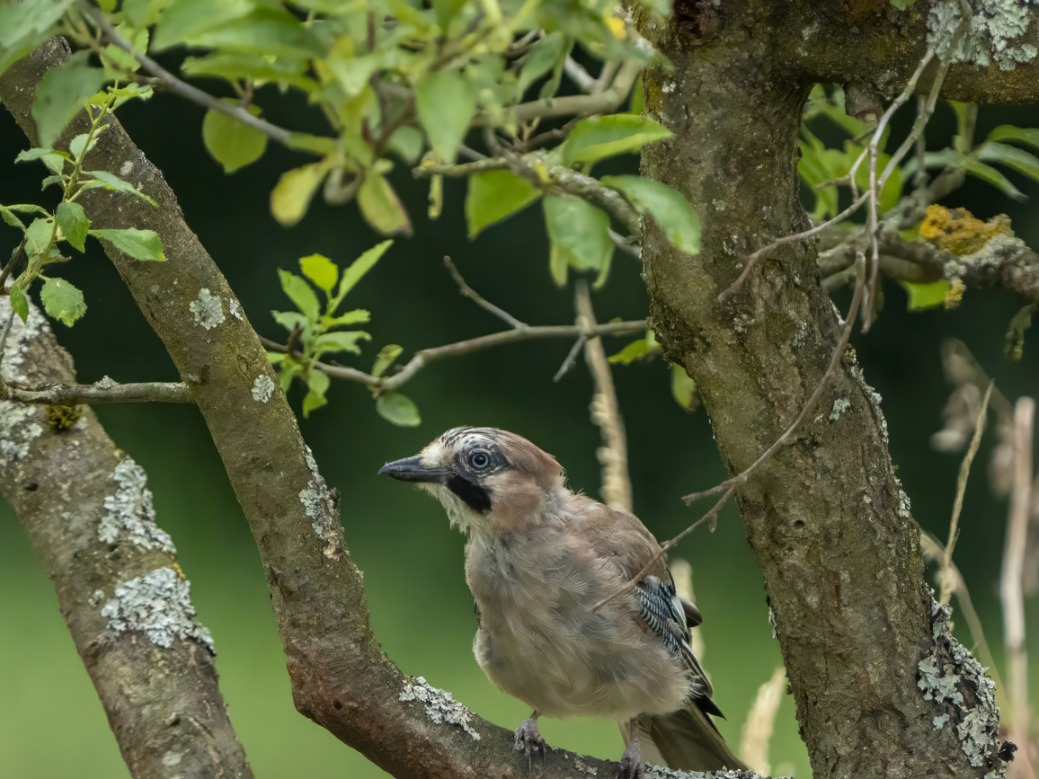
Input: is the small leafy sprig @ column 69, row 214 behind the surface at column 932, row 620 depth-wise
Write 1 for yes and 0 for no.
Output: 0
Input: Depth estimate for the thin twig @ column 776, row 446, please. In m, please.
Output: 0.704
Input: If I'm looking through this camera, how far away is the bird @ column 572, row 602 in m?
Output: 0.961
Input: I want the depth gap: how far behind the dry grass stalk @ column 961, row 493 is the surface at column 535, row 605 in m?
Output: 0.153
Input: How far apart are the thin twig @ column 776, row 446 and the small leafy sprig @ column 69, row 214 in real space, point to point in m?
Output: 0.274
